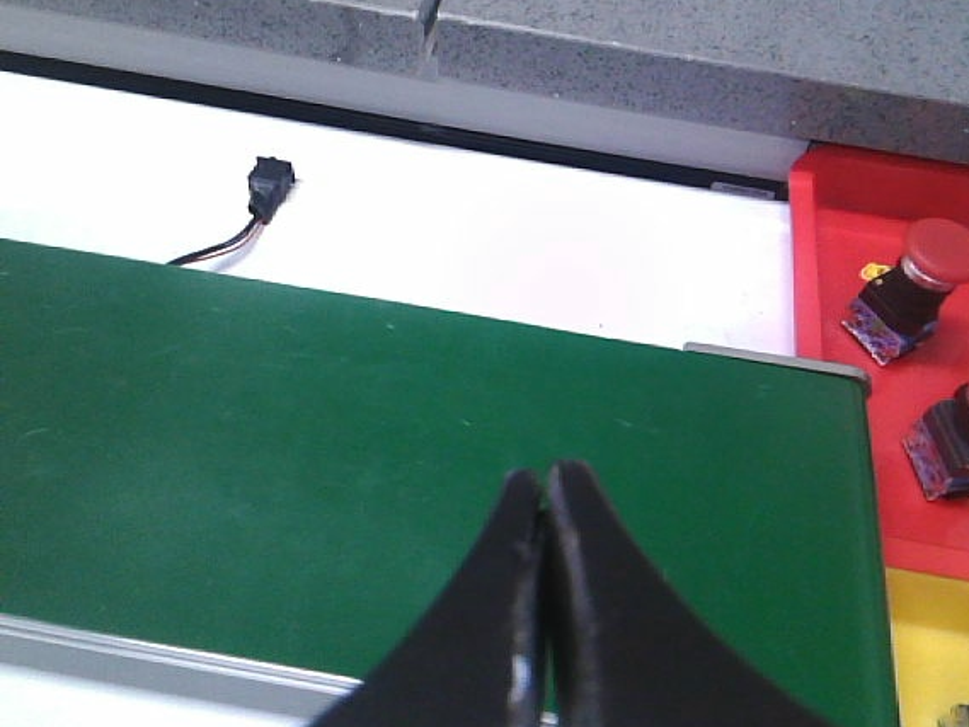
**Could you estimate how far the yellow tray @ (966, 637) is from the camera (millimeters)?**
355 millimeters.

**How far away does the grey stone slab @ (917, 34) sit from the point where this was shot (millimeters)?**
Estimated at 465 millimeters.

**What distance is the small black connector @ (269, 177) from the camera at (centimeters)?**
47.5 centimeters.

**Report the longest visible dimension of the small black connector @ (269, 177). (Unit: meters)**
I'd say 0.035 meters.

